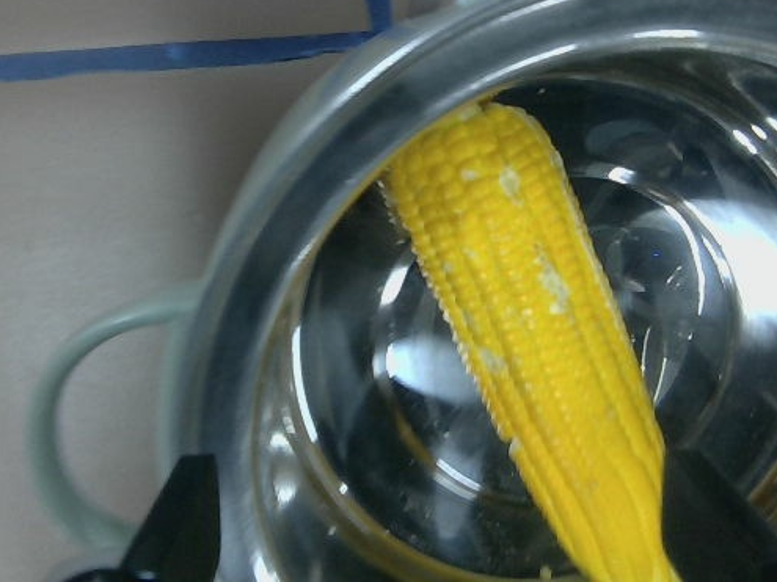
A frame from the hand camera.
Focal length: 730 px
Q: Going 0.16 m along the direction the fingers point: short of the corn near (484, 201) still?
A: no
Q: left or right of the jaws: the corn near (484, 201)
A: right
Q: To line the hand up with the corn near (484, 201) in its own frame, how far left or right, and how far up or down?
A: right: 0.019 m; up: 0.052 m
